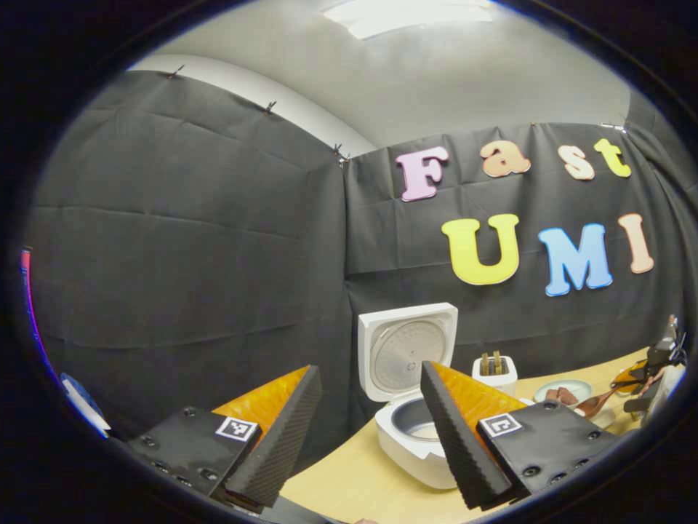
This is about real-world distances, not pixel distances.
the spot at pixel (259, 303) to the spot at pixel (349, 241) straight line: 65.2 cm
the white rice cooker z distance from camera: 31.1 cm
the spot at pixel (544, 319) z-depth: 65.4 cm
